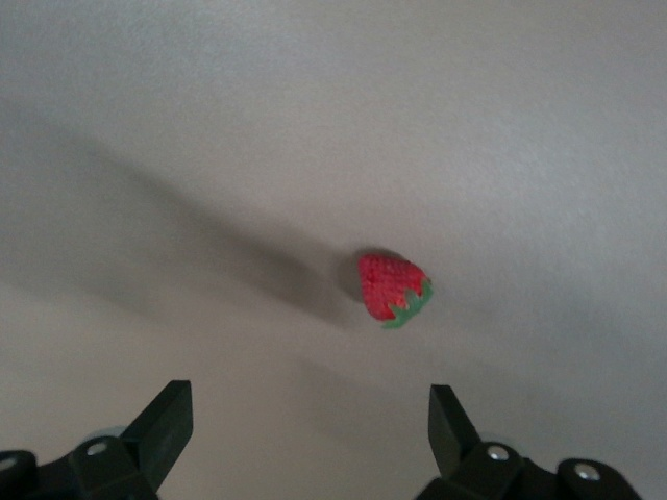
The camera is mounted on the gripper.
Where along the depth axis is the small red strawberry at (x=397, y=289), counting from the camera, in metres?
0.186 metres
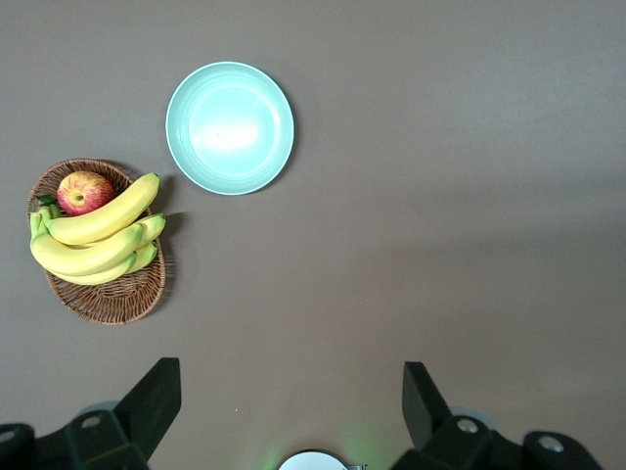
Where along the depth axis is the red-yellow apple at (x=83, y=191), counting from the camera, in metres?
0.561 metres
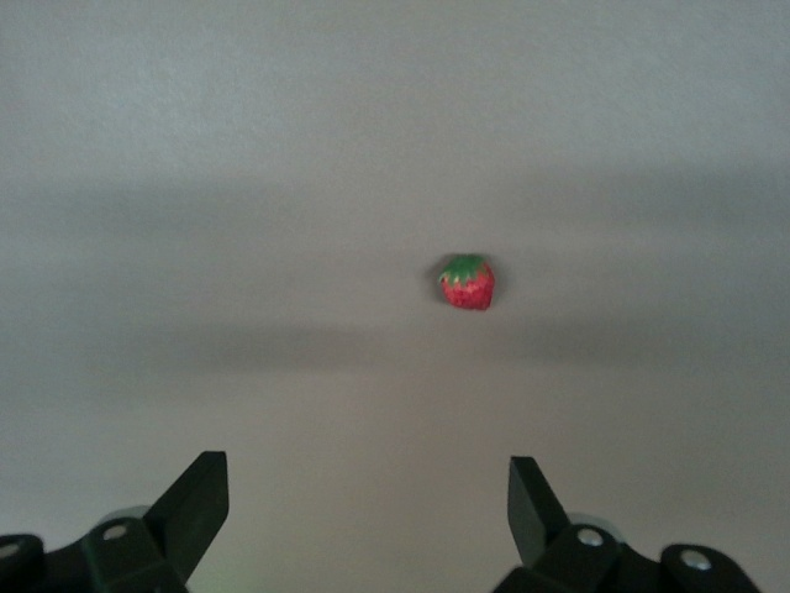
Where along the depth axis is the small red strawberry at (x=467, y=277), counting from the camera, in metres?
0.275 metres
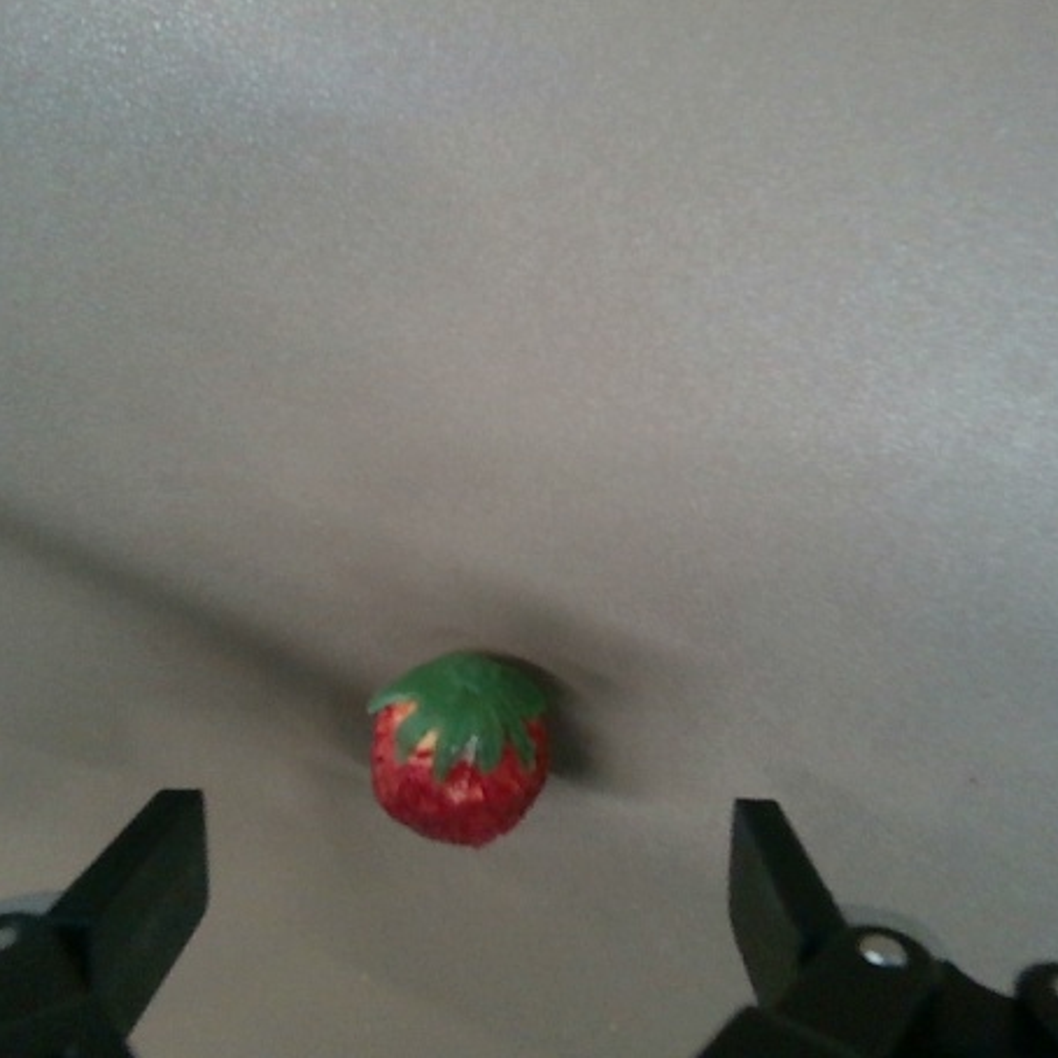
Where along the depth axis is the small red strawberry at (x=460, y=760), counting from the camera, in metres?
0.147 metres
